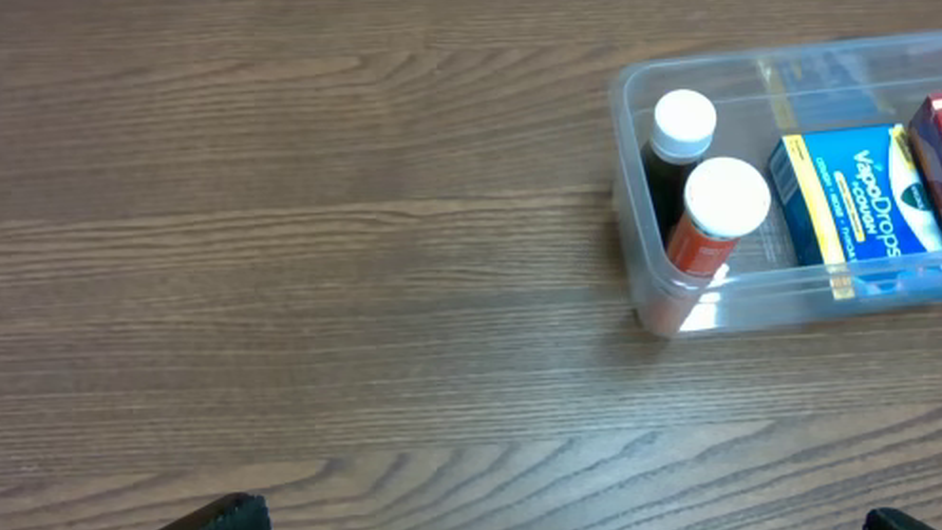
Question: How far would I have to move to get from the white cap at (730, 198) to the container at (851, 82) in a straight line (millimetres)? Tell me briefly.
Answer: The distance of the white cap at (730, 198) from the container at (851, 82) is about 172 millimetres.

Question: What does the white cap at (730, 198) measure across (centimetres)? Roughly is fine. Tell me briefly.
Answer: For the white cap at (730, 198), the width is 3 centimetres.

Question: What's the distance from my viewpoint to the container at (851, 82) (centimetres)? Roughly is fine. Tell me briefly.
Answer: From where the picture was taken, the container at (851, 82) is about 35 centimetres away.

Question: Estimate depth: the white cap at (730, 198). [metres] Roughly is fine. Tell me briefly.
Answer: The white cap at (730, 198) has a depth from the camera of 0.25 metres.

